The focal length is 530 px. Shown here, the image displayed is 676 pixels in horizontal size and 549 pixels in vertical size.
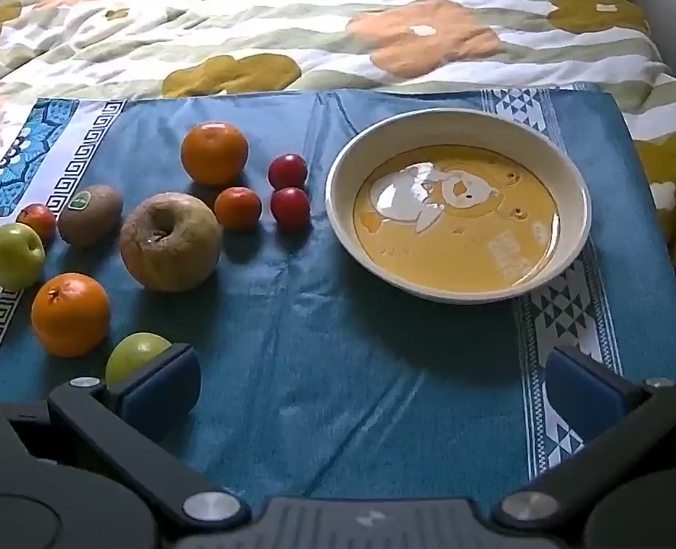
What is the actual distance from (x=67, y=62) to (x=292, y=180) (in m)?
0.889

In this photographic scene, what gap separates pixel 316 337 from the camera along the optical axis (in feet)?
1.184

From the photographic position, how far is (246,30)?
3.248 ft

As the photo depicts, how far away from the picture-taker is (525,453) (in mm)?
300

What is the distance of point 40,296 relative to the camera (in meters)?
0.342

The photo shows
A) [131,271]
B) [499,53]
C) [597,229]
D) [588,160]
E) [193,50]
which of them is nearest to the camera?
[131,271]

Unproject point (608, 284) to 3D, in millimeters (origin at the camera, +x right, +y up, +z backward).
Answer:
(198, -11, -362)

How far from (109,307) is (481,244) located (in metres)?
0.275

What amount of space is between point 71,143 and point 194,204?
0.841ft

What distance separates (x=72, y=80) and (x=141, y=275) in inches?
33.20

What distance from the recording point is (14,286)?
1.267 ft

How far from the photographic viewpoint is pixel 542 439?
304 mm

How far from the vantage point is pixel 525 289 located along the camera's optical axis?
0.330 meters

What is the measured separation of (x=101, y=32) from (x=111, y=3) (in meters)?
0.132

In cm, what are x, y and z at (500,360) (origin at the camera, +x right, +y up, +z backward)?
(10.5, -5.7, -34.1)

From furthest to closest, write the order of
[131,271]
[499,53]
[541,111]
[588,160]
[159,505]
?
[499,53] > [541,111] > [588,160] > [131,271] > [159,505]

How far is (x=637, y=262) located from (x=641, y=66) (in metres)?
0.622

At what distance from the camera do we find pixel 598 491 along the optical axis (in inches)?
2.42

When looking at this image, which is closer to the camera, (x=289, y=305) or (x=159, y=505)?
(x=159, y=505)

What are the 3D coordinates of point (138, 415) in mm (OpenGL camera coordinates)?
(-39, -28, -98)

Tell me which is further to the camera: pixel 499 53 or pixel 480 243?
pixel 499 53

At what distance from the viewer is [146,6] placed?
1103 millimetres

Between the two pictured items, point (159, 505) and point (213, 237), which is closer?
point (159, 505)
